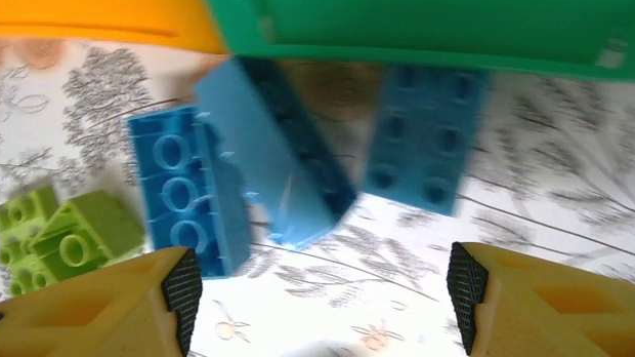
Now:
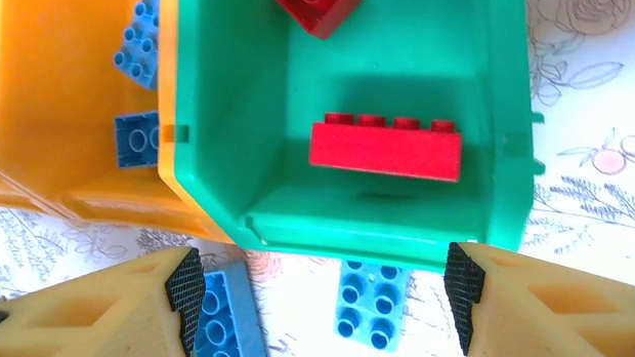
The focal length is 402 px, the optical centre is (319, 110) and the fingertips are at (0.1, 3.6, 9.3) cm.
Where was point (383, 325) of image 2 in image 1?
[442, 170]
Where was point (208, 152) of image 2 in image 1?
out of view
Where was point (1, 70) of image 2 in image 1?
out of view
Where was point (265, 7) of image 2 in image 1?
out of view
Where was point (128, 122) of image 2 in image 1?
out of view
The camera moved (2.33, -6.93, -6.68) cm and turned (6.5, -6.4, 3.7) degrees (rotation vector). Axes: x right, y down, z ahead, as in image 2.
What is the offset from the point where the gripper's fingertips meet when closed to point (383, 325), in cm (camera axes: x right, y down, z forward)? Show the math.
In image 1: (442, 170)
Lens distortion: small
Without the rotation = (442, 170) rotated by (-6.5, 6.4, -3.7) degrees = (502, 211)
Parallax in x = 502 - 383 = 119 px
Pixels from centre = 502 - 319 = 183 px
Depth = (focal length * move right - pixels from centre * move ahead) / parallax = (402 * 2.33 - 183 * (-6.68)) / 119 = (936.66 - (-1222.44)) / 119 = 2159.1 / 119 = 18.1 cm
Right of the camera ≈ 2.9 cm
Down from the camera ≈ 9.8 cm
Offset = (right, down, depth) - fingertips = (2.9, 9.8, 18.1) - (0.1, 3.6, 9.3) = (2.8, 6.2, 8.8) cm
If I closed now, would that point be between the fingertips? no
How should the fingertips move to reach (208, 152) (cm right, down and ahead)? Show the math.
In image 1: out of view, so can't triangulate
Depth ≈ 15.6 cm
Right of the camera = (x - centre x) * depth / focal length = (208 - 319) * 15.6 / 402 = -4.3 cm
Down from the camera = (y - centre y) * depth / focal length = (152 - 110) * 15.6 / 402 = 1.6 cm
Offset = (right, down, depth) - fingertips = (-4.3, 1.6, 15.6) - (0.1, 3.6, 9.3) = (-4.4, -2.0, 6.3) cm
If I closed now, would that point be between the fingertips? no
